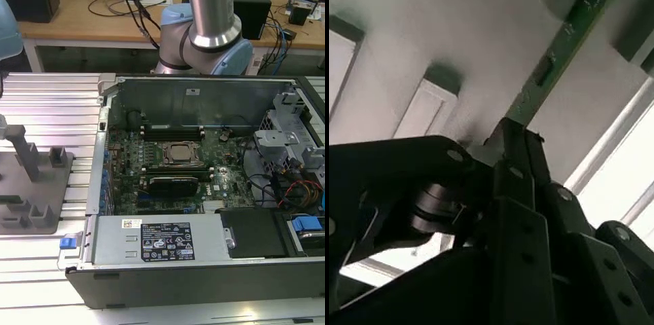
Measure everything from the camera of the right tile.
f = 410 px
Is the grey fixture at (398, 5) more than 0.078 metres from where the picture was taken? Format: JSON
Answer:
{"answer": true}
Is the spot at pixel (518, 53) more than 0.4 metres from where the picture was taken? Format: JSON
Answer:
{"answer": false}
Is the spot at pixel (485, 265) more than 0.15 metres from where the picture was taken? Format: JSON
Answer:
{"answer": false}
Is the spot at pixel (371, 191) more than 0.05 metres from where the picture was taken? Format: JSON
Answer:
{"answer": true}
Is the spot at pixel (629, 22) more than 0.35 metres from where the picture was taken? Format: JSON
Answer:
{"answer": false}
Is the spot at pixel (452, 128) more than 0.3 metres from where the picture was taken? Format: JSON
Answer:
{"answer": false}
